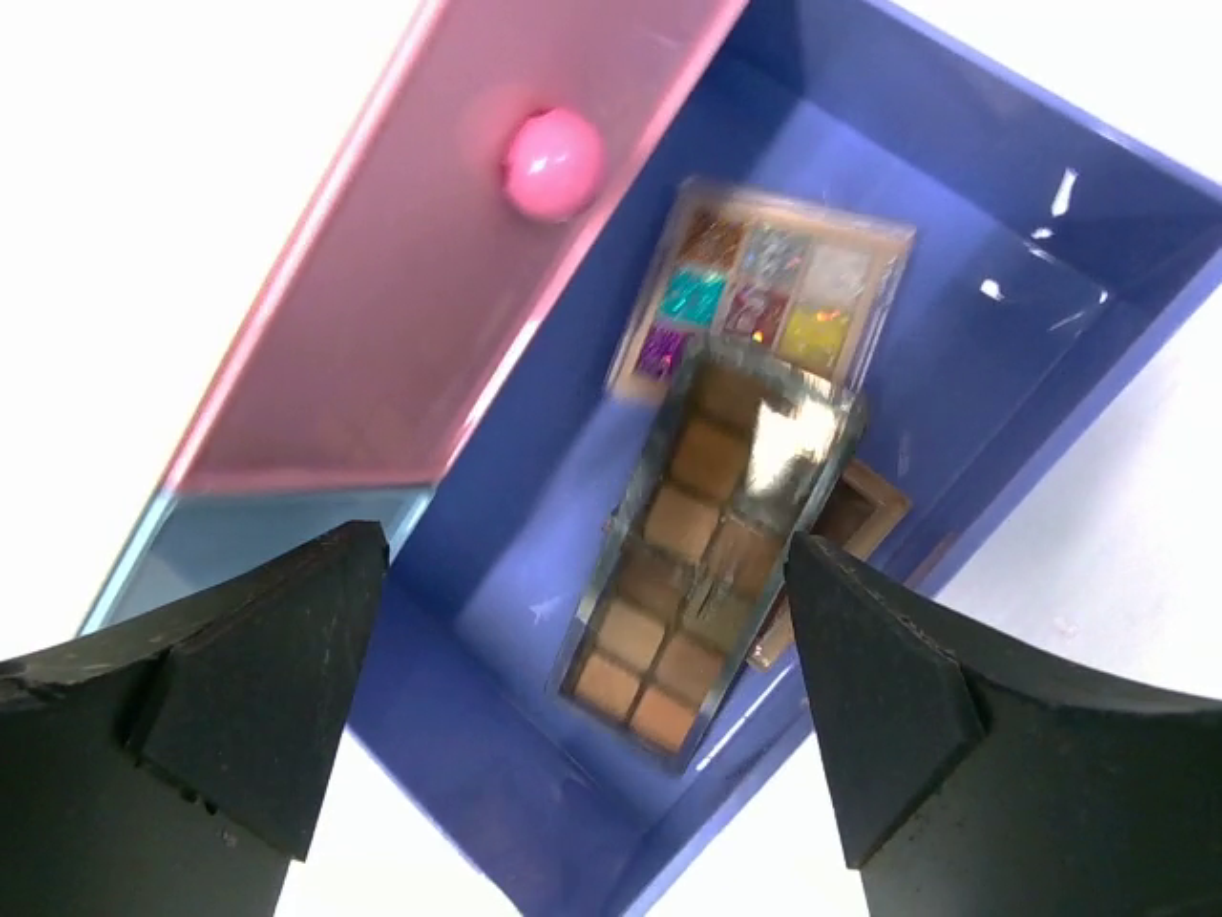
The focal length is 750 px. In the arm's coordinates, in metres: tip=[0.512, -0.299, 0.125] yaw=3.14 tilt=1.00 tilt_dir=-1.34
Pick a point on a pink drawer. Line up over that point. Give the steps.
Pink drawer: at (409, 287)
Spot straight below the gripper: (667, 541)
Offset right in the picture: about -0.021 m
Offset up in the picture: about 0.046 m
Picture right, in the arm's axes = (cos(yaw), sin(yaw)) = (cos(3.14), sin(3.14)) = (-1.000, 0.002)
Picture up, in the arm's axes = (-sin(yaw), cos(yaw)) = (-0.002, -1.000)
Move = offset right * picture right + offset up * picture up = -0.021 * (-1.000, 0.002) + 0.046 * (-0.002, -1.000) = (0.021, -0.046) m
Target = tip + move = (0.512, -0.299) + (0.021, -0.046) = (0.533, -0.345) m
Length of the move = sqrt(0.021^2 + (-0.046)^2) = 0.051 m
Already lined up (within 0.02 m)? 0.051 >= 0.02, so no
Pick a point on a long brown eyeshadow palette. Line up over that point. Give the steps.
Long brown eyeshadow palette: at (753, 438)
Spot straight below the gripper: (667, 541)
Offset right in the picture: about 0.025 m
Offset up in the picture: about 0.027 m
Picture right, in the arm's axes = (cos(yaw), sin(yaw)) = (cos(3.14), sin(3.14)) = (-1.000, 0.002)
Picture up, in the arm's axes = (-sin(yaw), cos(yaw)) = (-0.002, -1.000)
Move = offset right * picture right + offset up * picture up = 0.025 * (-1.000, 0.002) + 0.027 * (-0.002, -1.000) = (-0.025, -0.027) m
Target = tip + move = (0.512, -0.299) + (-0.025, -0.027) = (0.487, -0.326) m
Length of the move = sqrt((-0.025)^2 + (-0.027)^2) = 0.037 m
Already lined up (within 0.02 m)? 0.037 >= 0.02, so no
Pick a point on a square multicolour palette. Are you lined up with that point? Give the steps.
Square multicolour palette: at (787, 276)
Spot straight below the gripper: (667, 541)
Offset right in the picture: about 0.032 m
Offset up in the picture: about 0.077 m
Picture right, in the arm's axes = (cos(yaw), sin(yaw)) = (cos(3.14), sin(3.14)) = (-1.000, 0.002)
Picture up, in the arm's axes = (-sin(yaw), cos(yaw)) = (-0.002, -1.000)
Move = offset right * picture right + offset up * picture up = 0.032 * (-1.000, 0.002) + 0.077 * (-0.002, -1.000) = (-0.032, -0.077) m
Target = tip + move = (0.512, -0.299) + (-0.032, -0.077) = (0.480, -0.376) m
Length of the move = sqrt((-0.032)^2 + (-0.077)^2) = 0.083 m
Lined up (within 0.02 m)? 0.083 >= 0.02, so no
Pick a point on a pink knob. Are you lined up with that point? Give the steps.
Pink knob: at (554, 161)
Spot straight below the gripper: (667, 541)
Offset right in the picture: about 0.004 m
Offset up in the picture: about 0.068 m
Picture right, in the arm's axes = (cos(yaw), sin(yaw)) = (cos(3.14), sin(3.14)) = (-1.000, 0.002)
Picture up, in the arm's axes = (-sin(yaw), cos(yaw)) = (-0.002, -1.000)
Move = offset right * picture right + offset up * picture up = 0.004 * (-1.000, 0.002) + 0.068 * (-0.002, -1.000) = (-0.004, -0.068) m
Target = tip + move = (0.512, -0.299) + (-0.004, -0.068) = (0.508, -0.367) m
Length of the move = sqrt((-0.004)^2 + (-0.068)^2) = 0.068 m
Lined up (within 0.02 m)? 0.068 >= 0.02, so no
